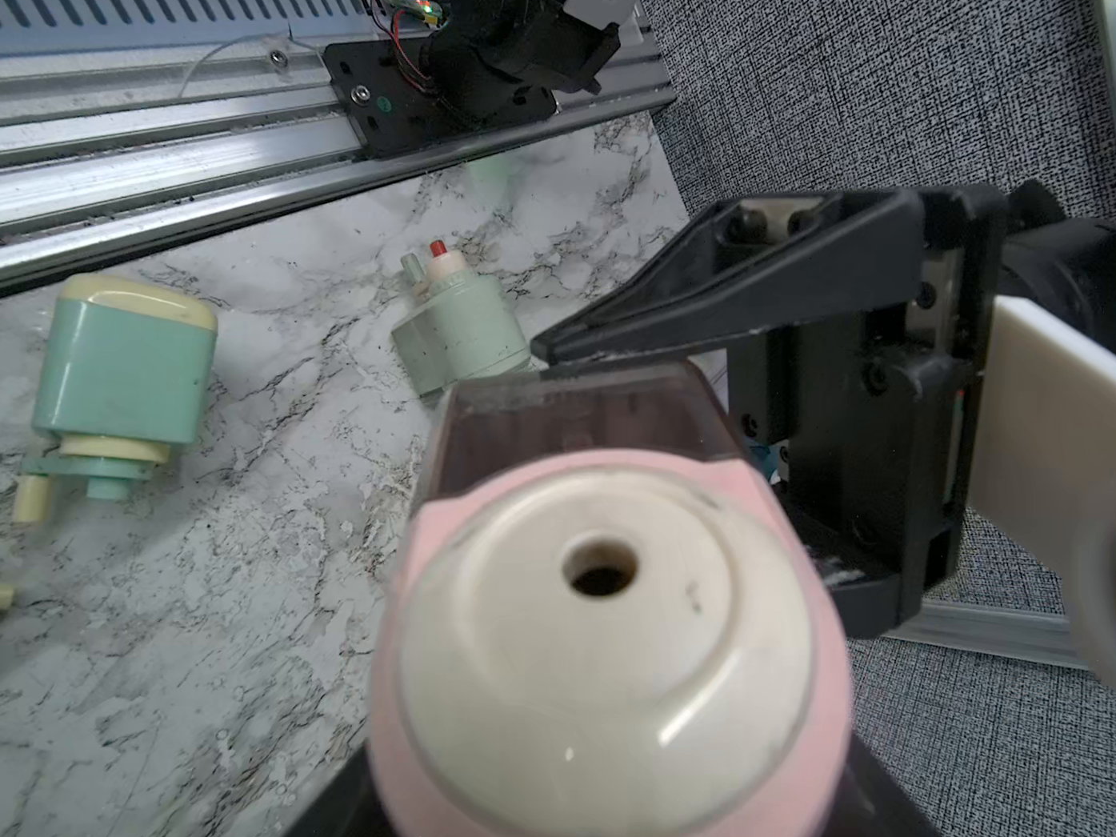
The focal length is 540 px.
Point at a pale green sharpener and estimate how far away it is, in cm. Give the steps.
Pixel: (134, 338)
Endpoints: (99, 498), (145, 284)
Apparent span = sqrt((145 - 99)^2 + (498 - 284)^2) = 219 px
True span ≈ 8.9 cm
Depth = focal length * true span / apparent span = 540 * 8.9 / 219 = 21.9 cm
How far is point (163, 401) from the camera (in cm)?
23.2
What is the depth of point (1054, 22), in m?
0.45
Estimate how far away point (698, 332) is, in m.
0.11
